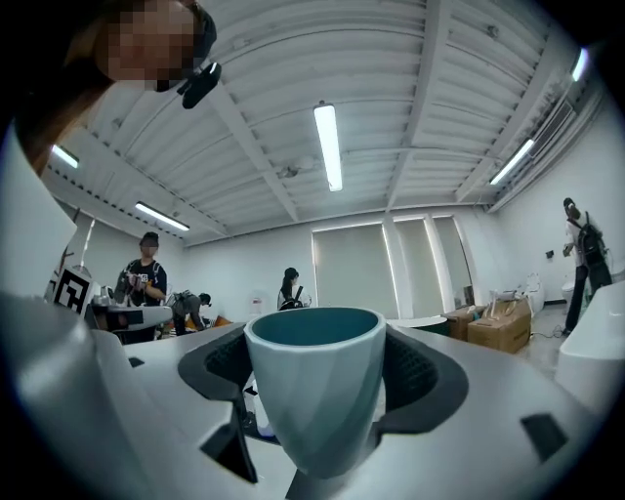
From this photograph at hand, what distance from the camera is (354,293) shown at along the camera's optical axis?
3254 mm

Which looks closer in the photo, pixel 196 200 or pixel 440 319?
pixel 440 319

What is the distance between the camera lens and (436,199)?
3002 mm

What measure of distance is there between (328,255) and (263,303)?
2042mm

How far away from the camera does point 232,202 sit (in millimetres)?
3004

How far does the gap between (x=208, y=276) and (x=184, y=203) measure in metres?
2.38

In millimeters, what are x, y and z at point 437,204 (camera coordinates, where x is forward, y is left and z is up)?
(2997, -3132, 1140)

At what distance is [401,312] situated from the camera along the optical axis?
2.80 metres

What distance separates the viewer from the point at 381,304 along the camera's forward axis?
10.005ft

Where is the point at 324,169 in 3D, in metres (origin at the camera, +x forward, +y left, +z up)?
(2.405, -0.190, 1.413)

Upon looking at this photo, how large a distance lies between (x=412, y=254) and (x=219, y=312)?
5.41 m

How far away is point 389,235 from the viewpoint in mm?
3342

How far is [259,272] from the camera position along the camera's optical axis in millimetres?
3736

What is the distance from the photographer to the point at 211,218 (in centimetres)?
345.6

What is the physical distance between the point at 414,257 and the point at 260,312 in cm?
403.1

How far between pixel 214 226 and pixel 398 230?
15.985 feet

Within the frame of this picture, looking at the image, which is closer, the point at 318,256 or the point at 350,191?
the point at 350,191

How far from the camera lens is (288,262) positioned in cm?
368.5

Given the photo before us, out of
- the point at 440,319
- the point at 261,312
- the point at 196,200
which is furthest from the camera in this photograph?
the point at 261,312

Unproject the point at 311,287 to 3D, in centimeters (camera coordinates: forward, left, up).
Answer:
(342.8, 6.8, -90.0)

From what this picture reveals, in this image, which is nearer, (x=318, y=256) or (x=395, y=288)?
(x=395, y=288)

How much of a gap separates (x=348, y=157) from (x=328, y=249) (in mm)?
2140

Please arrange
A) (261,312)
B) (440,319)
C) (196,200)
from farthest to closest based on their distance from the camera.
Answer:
(261,312) > (196,200) > (440,319)
